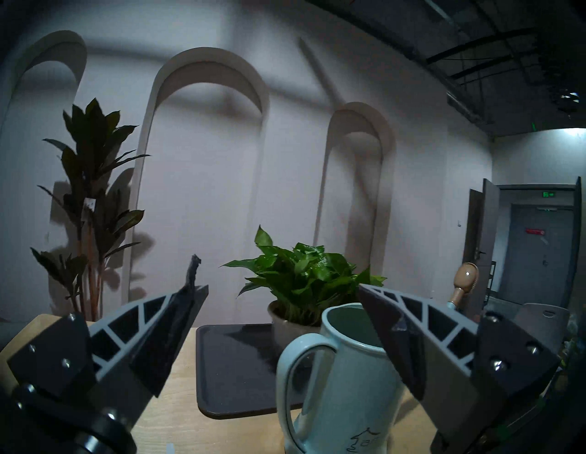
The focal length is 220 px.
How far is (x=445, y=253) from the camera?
298.1cm

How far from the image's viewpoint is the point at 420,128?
2323 mm

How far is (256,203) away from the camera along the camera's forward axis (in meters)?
1.63

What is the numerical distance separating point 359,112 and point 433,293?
2.57 metres

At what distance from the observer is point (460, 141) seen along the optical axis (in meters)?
3.08

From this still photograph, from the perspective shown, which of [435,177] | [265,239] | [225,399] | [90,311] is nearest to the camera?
[225,399]

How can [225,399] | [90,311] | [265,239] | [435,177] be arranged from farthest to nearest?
[435,177]
[90,311]
[265,239]
[225,399]

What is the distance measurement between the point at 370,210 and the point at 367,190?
22.1 centimetres

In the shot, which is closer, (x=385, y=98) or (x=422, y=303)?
(x=422, y=303)

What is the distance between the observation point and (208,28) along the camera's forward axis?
4.520 feet

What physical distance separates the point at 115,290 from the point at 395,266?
2.42 metres

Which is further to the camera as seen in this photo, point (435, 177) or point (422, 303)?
point (435, 177)

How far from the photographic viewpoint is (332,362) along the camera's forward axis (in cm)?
22.3

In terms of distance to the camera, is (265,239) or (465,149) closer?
(265,239)

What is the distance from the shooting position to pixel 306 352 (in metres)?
0.21

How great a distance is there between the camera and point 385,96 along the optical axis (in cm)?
208.0

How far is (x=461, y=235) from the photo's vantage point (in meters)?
3.15

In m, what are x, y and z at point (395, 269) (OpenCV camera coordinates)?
(1.077, 0.435, 2.258)

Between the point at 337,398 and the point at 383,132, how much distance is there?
2526 mm

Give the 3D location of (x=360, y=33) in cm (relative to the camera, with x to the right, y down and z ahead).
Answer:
(69.1, -195.9, 192.7)

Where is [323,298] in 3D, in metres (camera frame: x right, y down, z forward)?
(0.057, 0.125, 0.389)

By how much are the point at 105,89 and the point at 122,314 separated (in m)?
1.85

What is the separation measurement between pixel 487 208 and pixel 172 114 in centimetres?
440.1
